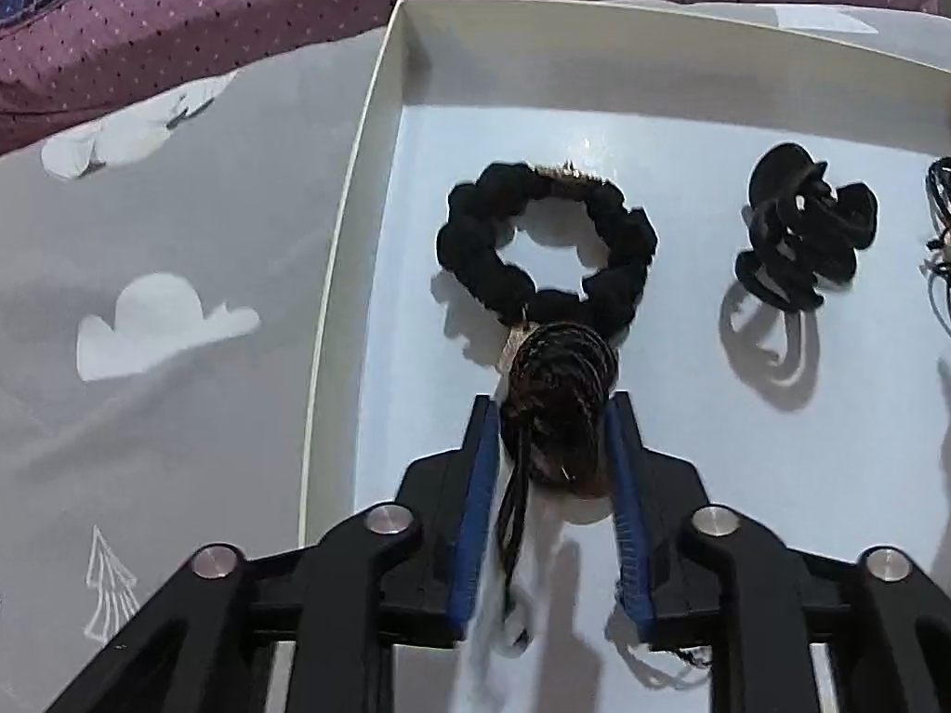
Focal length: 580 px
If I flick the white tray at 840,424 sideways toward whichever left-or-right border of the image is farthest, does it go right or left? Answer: left
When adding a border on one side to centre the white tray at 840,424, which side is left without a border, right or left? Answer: left
